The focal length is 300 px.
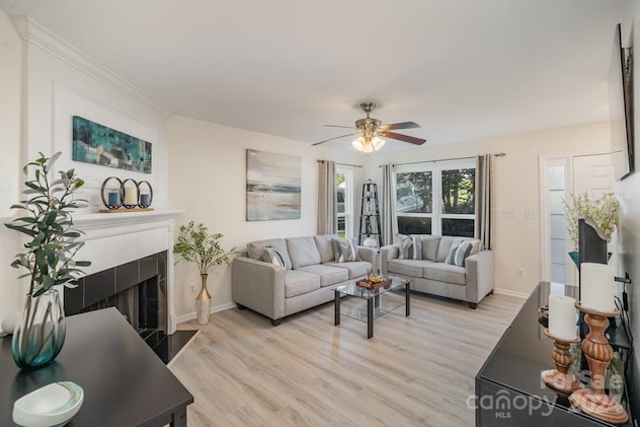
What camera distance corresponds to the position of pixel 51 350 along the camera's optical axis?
1057mm

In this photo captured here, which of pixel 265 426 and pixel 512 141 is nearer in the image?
pixel 265 426

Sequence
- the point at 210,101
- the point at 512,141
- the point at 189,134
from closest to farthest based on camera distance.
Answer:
the point at 210,101
the point at 189,134
the point at 512,141

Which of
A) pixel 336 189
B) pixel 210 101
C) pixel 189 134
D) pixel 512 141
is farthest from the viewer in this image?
pixel 336 189

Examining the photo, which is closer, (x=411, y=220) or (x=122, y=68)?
(x=122, y=68)

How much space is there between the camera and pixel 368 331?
303cm

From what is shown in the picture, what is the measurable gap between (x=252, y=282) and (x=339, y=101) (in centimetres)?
230

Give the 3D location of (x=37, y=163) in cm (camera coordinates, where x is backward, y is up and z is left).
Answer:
(-122, 20, 116)

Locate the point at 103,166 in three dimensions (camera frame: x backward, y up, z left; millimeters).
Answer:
(-2441, 382, 1776)

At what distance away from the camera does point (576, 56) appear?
7.00 feet

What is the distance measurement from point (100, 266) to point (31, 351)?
55.3 inches

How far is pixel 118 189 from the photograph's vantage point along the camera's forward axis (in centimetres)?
259

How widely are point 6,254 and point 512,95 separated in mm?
4061

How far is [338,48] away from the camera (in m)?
2.01

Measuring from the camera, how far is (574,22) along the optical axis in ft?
5.76

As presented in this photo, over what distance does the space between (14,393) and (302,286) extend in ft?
9.07

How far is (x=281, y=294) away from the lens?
11.0 feet

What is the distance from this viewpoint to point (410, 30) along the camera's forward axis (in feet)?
5.96

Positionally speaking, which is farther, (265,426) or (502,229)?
(502,229)

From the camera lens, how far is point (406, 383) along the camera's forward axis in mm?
2241

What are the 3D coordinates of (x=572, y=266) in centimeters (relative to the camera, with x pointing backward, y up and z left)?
(-397, -71, -340)

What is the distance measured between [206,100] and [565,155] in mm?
4610

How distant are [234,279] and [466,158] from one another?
4048mm
